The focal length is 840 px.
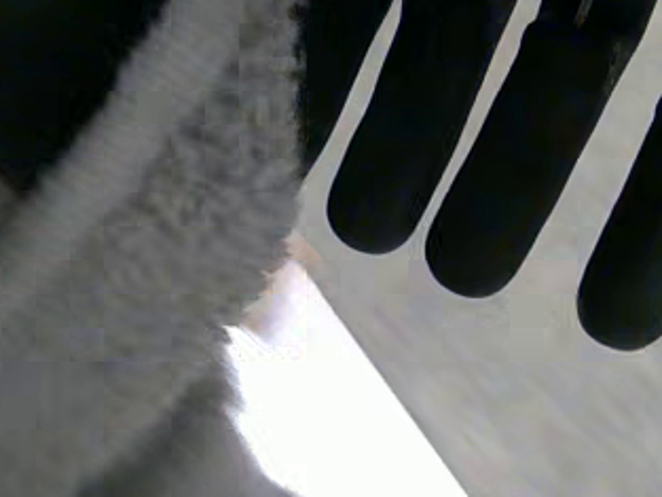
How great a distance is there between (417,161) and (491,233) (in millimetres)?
17

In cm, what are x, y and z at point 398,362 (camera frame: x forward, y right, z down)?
(61.9, 5.1, 8.6)

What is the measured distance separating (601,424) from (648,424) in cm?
2.9

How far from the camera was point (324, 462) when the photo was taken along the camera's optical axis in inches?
15.16

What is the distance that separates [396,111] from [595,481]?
422 millimetres

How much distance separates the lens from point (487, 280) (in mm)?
132

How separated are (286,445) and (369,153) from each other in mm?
256

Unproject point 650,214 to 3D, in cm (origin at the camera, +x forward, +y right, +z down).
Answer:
(11.6, 4.5, -0.5)

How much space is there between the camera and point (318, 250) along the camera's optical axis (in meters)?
0.718

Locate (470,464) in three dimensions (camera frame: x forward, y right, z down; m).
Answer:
(0.547, 0.094, 0.145)

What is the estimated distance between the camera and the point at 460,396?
0.575m

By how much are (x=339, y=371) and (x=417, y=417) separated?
9.3 cm

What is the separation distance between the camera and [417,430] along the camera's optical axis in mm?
561

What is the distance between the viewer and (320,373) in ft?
1.623

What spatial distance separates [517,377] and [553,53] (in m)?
0.452

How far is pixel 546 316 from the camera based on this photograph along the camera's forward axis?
0.561 metres

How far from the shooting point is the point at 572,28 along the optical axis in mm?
127

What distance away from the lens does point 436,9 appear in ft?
0.431
